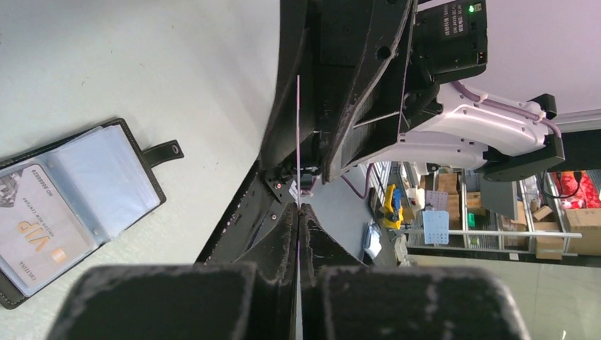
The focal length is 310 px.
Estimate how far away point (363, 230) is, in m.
0.91
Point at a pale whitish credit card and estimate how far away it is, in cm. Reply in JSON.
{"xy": [47, 241], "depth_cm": 25.2}
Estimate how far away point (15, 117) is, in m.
0.25
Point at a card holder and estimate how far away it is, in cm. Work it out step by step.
Position in the image: (80, 188)
Opposite edges: (36, 149), (103, 244)
Size in the image = sqrt((103 - 36)^2 + (244 - 149)^2) = 116 px
Actual size ≈ 10.0 cm
Depth = focal length * actual size / size in the image = 310 * 10.0 / 116 = 26.7 cm
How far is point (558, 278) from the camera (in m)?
3.51
